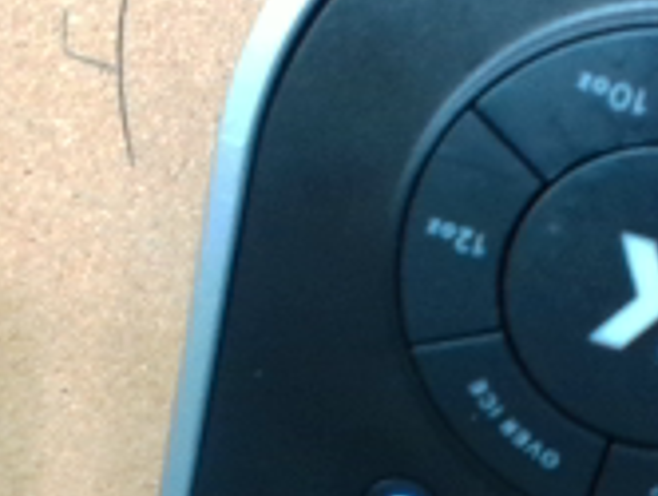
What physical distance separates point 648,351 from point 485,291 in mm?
21

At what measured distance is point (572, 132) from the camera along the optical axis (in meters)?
0.141

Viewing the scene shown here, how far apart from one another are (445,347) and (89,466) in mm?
457

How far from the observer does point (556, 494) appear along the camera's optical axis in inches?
6.18

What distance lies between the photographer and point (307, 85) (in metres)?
0.151

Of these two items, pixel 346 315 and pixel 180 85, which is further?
pixel 180 85

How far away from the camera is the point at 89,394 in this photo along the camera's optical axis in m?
0.570

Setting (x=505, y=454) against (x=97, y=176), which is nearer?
(x=505, y=454)

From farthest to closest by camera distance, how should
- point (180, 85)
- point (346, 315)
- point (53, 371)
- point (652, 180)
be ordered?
point (53, 371)
point (180, 85)
point (346, 315)
point (652, 180)

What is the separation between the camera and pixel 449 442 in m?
0.160

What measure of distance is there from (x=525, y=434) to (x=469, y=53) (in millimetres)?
50

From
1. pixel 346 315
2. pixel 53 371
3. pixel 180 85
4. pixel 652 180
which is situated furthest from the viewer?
pixel 53 371

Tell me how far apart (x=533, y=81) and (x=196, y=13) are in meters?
0.365

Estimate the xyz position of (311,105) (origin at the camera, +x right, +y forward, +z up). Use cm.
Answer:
(-0.2, 15.2, 1.8)

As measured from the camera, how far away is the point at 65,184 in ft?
1.763

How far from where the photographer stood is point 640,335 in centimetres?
14.6

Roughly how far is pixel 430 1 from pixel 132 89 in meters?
0.382

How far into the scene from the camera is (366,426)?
0.538 ft

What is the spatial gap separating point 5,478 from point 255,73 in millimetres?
492

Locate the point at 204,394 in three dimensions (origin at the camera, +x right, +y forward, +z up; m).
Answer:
(-0.017, 0.171, -0.021)

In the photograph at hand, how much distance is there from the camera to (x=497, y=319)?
15.2 cm

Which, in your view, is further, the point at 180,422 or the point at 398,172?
the point at 180,422

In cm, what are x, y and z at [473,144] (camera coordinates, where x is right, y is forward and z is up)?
(1.7, 14.6, 1.2)
